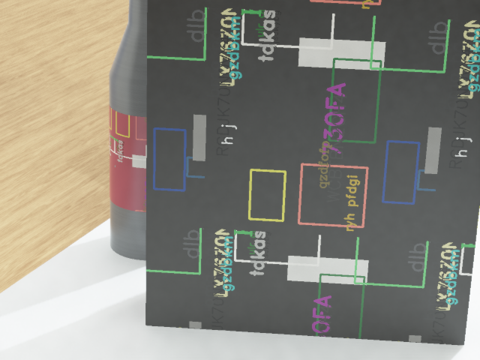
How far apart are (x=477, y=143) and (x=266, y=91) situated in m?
0.137

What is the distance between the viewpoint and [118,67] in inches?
36.23

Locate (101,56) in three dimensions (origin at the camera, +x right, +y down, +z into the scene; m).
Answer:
(-0.424, -0.378, 3.898)

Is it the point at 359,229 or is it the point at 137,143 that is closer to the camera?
the point at 359,229

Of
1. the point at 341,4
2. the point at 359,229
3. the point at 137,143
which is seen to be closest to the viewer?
the point at 341,4

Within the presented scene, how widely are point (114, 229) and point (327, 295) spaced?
0.199 metres

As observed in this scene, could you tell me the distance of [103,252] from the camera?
0.974m

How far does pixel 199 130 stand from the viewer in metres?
0.812

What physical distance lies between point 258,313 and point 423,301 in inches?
4.36

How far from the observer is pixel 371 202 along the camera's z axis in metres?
0.822

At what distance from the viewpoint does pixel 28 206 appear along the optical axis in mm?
2819

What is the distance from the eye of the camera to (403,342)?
85.9 centimetres

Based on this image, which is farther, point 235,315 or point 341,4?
point 235,315

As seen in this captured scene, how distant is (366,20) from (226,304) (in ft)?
0.709

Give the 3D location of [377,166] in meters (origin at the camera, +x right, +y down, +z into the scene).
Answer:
(0.088, -0.008, 0.813)

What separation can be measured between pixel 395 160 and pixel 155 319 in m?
0.198

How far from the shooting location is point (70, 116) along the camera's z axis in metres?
3.380

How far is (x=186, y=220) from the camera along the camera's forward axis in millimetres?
836

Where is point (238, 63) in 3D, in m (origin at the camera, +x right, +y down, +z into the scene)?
(-0.001, -0.073, 0.793)

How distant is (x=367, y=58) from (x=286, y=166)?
0.287ft

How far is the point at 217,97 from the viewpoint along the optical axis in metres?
0.803

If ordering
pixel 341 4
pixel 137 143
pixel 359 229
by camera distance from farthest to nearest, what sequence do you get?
pixel 137 143
pixel 359 229
pixel 341 4

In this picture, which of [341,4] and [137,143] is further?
[137,143]
